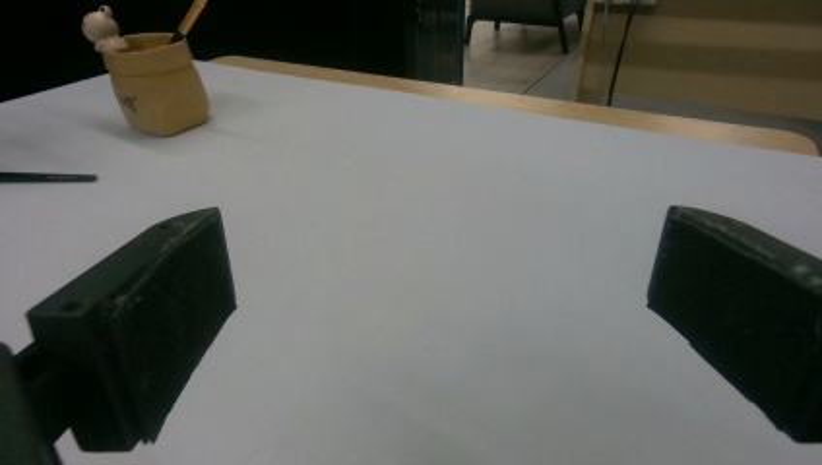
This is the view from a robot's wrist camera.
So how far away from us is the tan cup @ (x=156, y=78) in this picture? About 36.7 cm
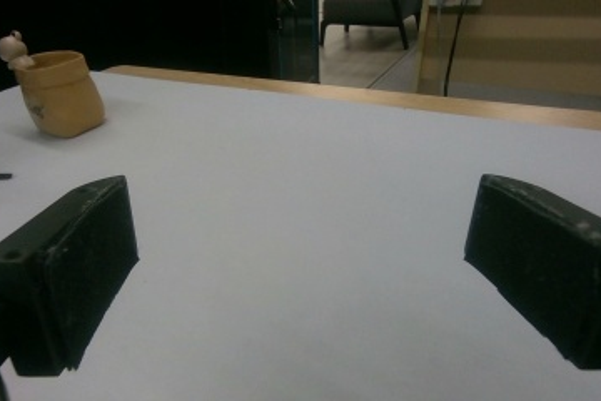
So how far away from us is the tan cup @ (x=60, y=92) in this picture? About 37.7 cm
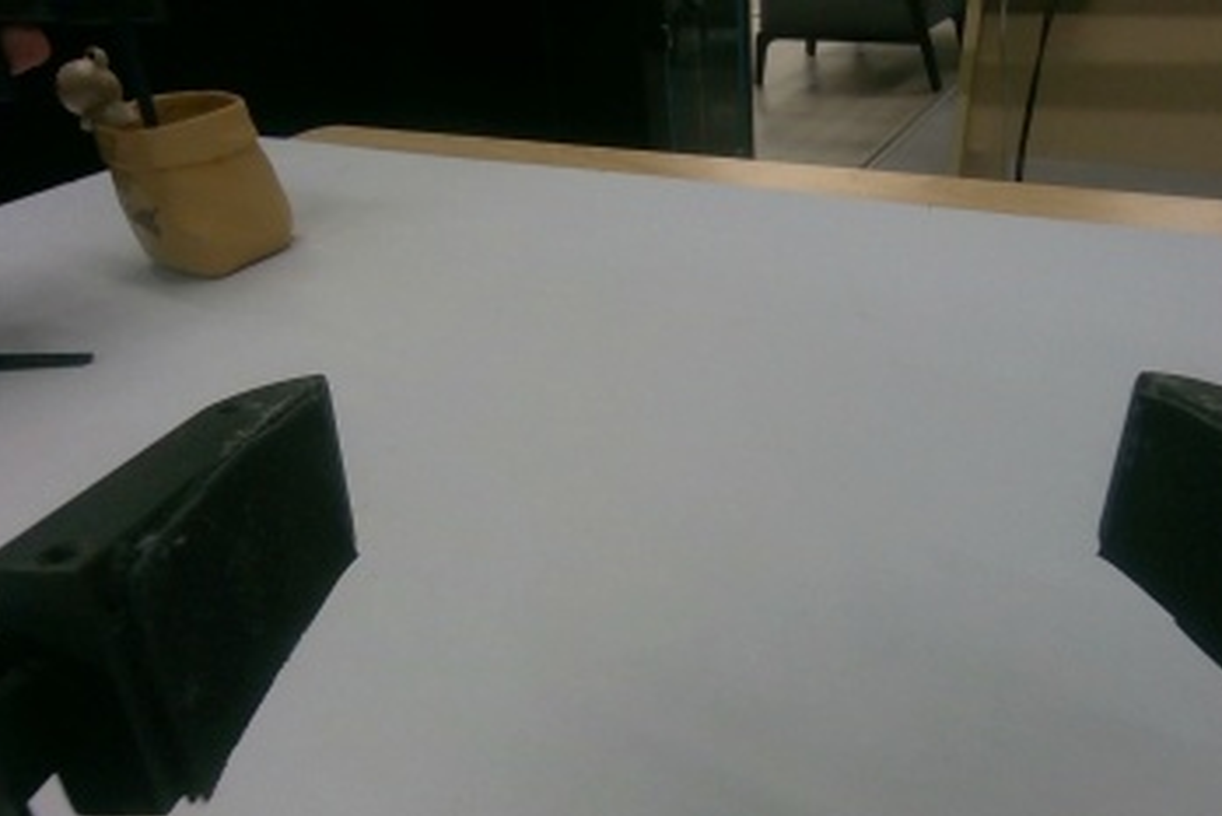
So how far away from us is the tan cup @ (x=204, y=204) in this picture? About 37.6 cm
